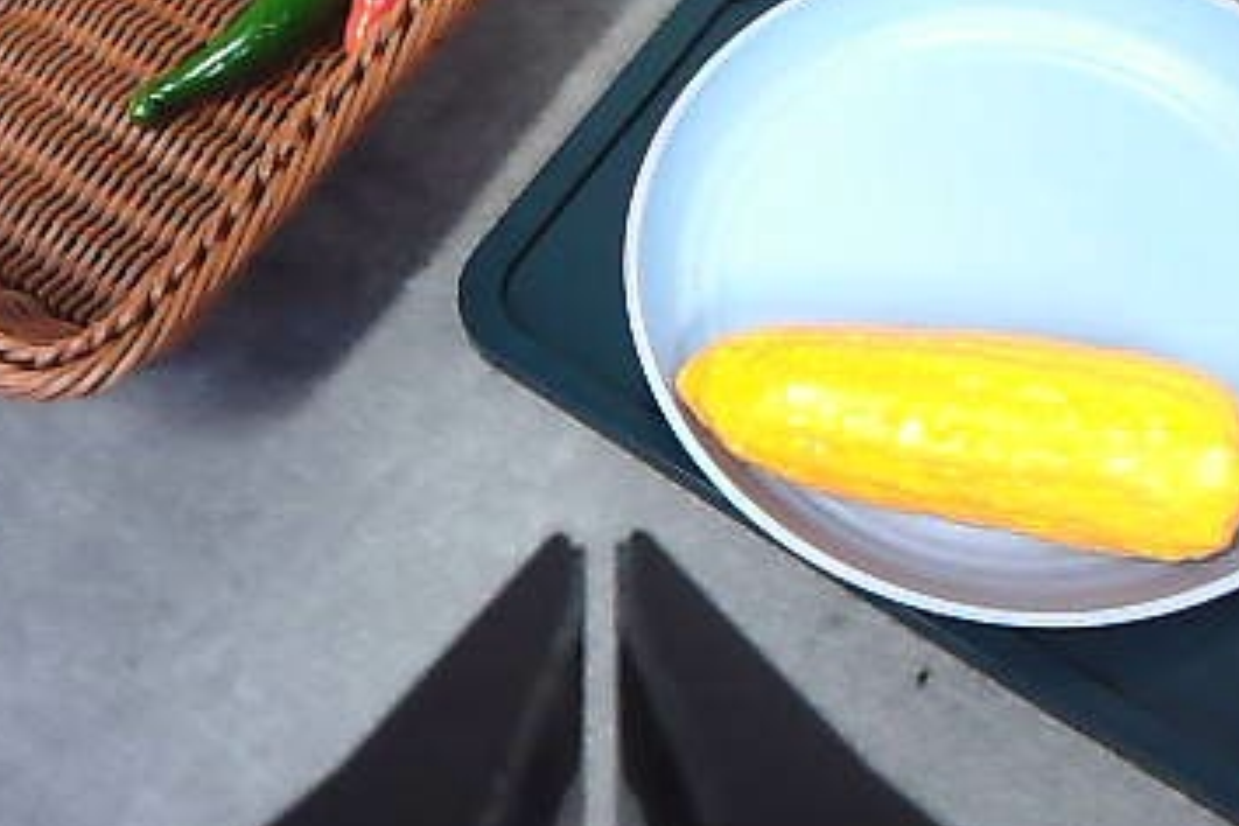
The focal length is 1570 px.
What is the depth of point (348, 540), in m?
0.418
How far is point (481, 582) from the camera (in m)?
0.407
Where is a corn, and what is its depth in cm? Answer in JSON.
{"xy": [1097, 449], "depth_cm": 35.5}
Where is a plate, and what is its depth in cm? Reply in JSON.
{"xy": [1041, 138], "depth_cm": 44.7}
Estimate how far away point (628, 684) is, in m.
0.098
